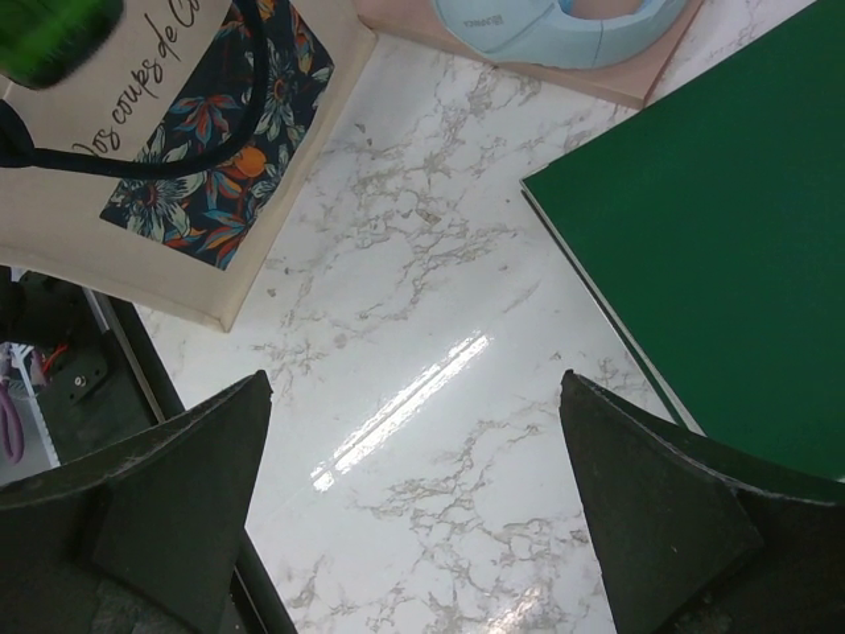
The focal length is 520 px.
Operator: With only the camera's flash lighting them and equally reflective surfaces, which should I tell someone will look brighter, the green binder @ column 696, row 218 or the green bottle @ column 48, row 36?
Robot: the green bottle
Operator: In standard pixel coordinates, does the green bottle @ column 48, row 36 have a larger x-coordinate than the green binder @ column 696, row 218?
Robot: no
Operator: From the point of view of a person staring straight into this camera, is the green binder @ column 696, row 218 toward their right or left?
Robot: left
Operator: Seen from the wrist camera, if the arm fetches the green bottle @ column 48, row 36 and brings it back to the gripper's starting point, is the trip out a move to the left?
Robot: yes
